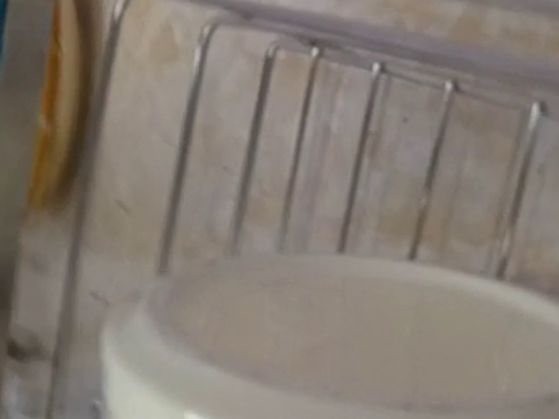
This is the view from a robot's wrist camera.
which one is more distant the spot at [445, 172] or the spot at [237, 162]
the spot at [237, 162]

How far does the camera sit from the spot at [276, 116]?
0.325 m

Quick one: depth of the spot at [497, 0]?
0.230 m

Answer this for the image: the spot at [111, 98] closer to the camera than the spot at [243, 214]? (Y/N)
N

